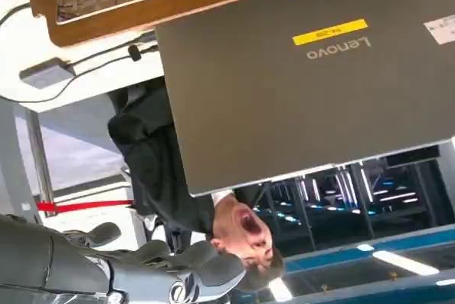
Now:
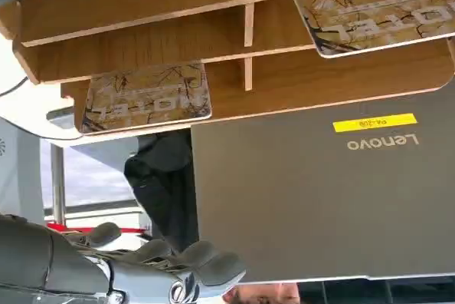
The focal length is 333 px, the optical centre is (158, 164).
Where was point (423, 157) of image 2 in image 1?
[374, 57]
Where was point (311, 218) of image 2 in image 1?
[280, 123]
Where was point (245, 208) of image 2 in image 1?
[220, 124]
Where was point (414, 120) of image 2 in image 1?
[365, 25]
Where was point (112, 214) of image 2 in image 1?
[100, 192]
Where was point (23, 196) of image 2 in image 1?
[9, 183]
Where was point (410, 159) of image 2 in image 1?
[364, 59]
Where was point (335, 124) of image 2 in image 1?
[295, 38]
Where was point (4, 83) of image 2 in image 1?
out of view
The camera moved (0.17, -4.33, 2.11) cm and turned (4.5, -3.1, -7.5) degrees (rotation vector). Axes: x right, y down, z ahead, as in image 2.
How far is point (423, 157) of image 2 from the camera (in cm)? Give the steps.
In image 1: (374, 57)
Lens distortion: small
Corrected for the turn = (374, 57) rotated by (-4.5, 3.1, 7.5) degrees = (407, 112)
Parallax in y = 112 − 157 = -45 px
Pixels from centre = 112 − 164 = -52 px
Depth = (focal length × move down − pixels from centre × move ahead) / parallax = (333 × (-4.33) − (-52) × 2.11) / (-45) = (-1441.89 − (-109.72)) / (-45) = -1332.17 / (-45) = 29.6 cm
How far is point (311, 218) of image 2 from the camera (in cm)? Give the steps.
In image 1: (280, 123)
Lens distortion: small
Corrected for the turn = (280, 123) rotated by (-4.5, 3.1, 7.5) degrees = (303, 166)
Parallax in y = 166 − 218 = -52 px
Pixels from centre = 166 − 164 = 2 px
Depth = (focal length × move down − pixels from centre × move ahead) / parallax = (333 × (-4.33) − 2 × 2.11) / (-52) = (-1441.89 − 4.22) / (-52) = -1446.11 / (-52) = 27.8 cm
